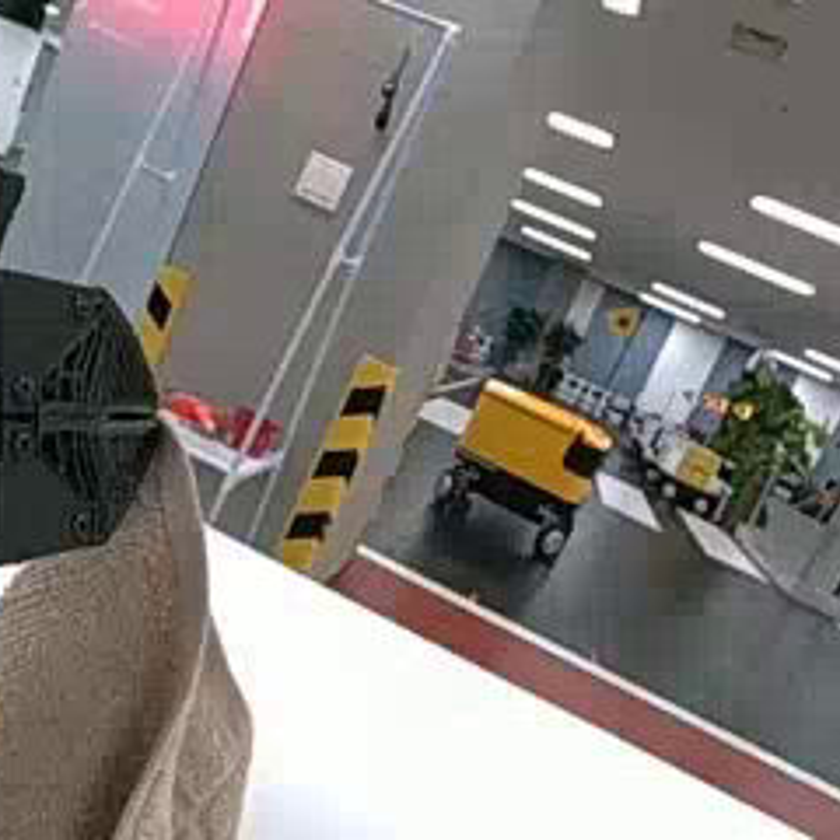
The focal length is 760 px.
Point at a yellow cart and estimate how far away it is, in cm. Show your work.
Pixel: (530, 449)
Edges: (460, 439), (587, 498)
Span in pixels = √((587 − 460)² + (498 − 439)²) = 140 px
Actual span ≈ 72.0 cm
Depth = focal length × actual span ÷ span in pixels = 760 × 72.0 ÷ 140 = 390.9 cm
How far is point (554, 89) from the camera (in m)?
2.446
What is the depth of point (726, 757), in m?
2.661
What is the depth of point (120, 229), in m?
2.064
